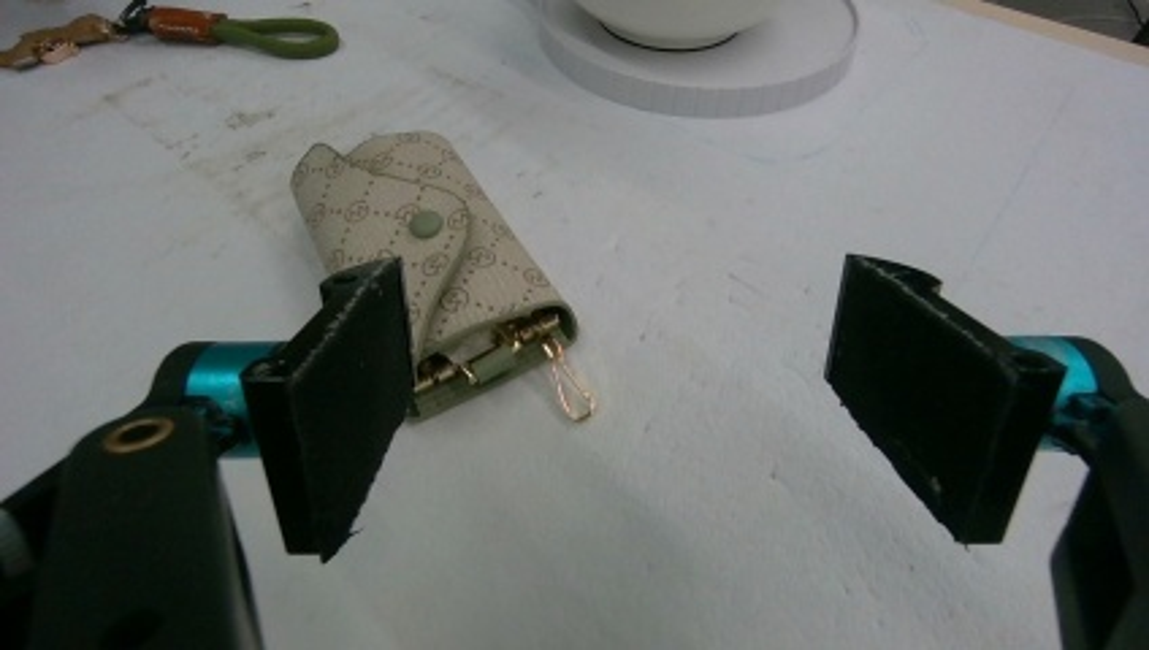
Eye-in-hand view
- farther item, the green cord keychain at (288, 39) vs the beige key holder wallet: green cord keychain
